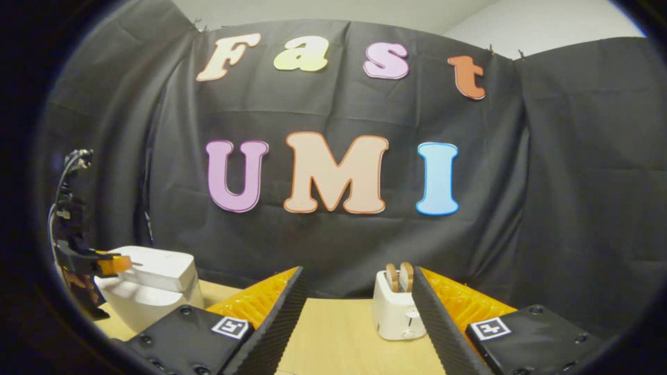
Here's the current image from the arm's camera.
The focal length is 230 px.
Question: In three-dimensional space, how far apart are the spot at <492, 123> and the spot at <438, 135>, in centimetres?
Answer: My estimate is 28.1 cm.

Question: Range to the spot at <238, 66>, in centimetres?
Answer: It's roughly 76.3 cm from the lens.

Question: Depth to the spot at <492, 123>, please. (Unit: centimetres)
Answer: 70.8 cm, roughly.

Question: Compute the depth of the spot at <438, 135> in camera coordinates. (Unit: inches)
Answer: It's about 28.7 in away.

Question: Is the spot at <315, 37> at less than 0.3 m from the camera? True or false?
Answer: False

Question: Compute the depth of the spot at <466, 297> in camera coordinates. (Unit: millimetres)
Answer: About 89 mm from the camera.

